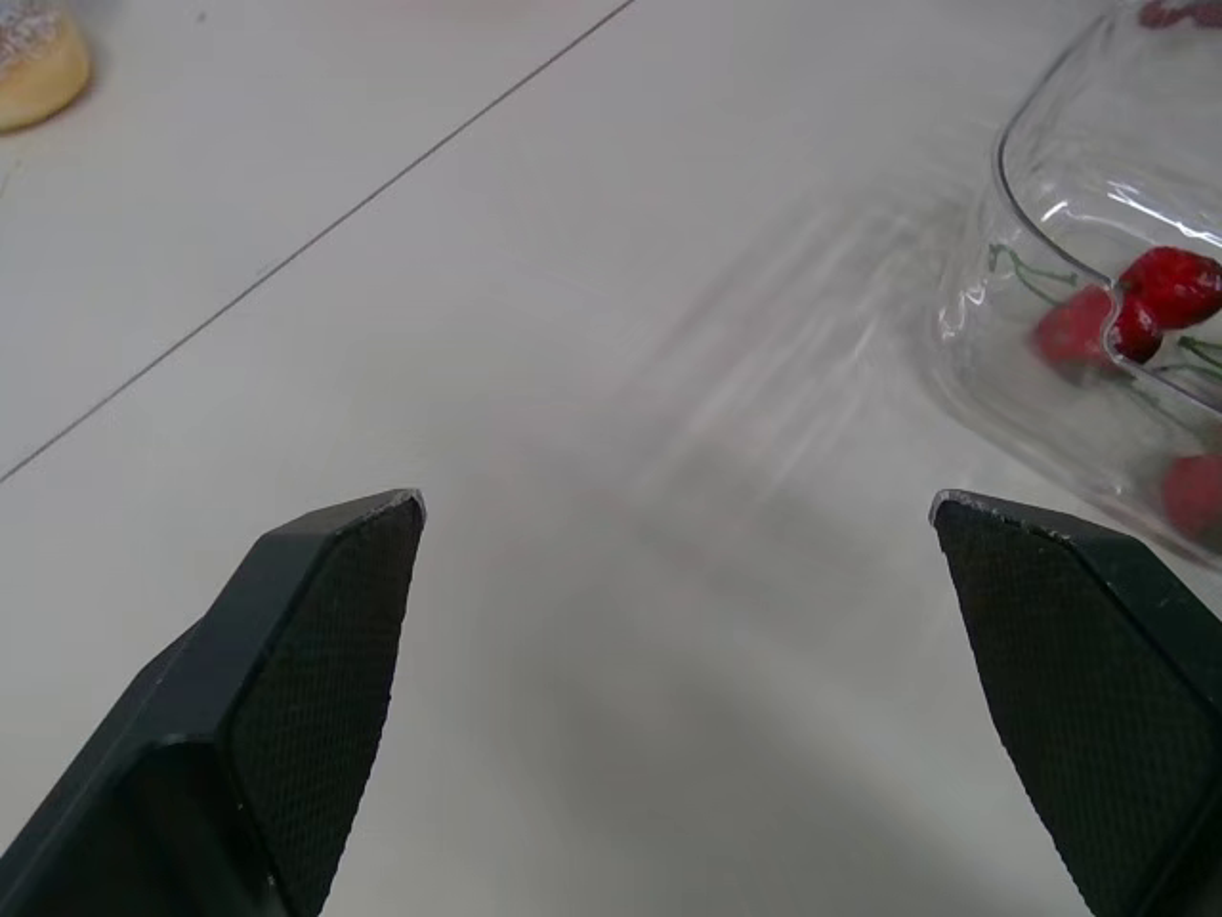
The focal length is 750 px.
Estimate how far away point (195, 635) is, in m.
0.063
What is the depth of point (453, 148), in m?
0.306
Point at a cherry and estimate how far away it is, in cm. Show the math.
Location: (1177, 281)
Endpoints: (1171, 247), (1171, 327)
Size in pixels = 327 - 247 = 80 px
Actual size ≈ 2.8 cm
Depth = focal length × actual size / size in pixels = 750 × 2.8 / 80 = 26.2 cm
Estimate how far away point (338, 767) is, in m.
0.072
